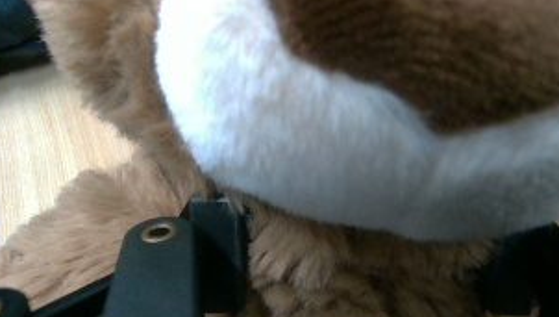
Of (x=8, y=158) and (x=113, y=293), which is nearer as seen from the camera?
(x=113, y=293)

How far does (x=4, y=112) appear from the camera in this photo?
1.156 feet

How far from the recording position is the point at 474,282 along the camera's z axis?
0.08 meters

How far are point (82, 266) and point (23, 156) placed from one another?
0.28 meters

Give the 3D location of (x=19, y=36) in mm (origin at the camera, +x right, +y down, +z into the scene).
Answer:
(-212, -100, 342)

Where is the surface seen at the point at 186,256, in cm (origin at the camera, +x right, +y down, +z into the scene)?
(-1.5, 1.6, 6.7)

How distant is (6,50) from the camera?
0.36m

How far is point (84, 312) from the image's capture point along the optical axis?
70mm

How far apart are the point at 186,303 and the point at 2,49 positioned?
14.97 inches

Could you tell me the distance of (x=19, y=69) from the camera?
1.286 ft

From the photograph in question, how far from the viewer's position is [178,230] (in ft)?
0.24

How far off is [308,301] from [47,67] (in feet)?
1.32

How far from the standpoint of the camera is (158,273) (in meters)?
0.06

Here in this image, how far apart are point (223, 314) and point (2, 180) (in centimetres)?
29.0

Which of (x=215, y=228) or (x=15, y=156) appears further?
(x=15, y=156)

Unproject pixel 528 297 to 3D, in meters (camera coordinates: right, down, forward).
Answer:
(0.048, 0.027, 0.074)

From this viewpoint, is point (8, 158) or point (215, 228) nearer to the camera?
point (215, 228)

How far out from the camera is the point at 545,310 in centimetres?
7.0

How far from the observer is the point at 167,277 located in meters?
0.06
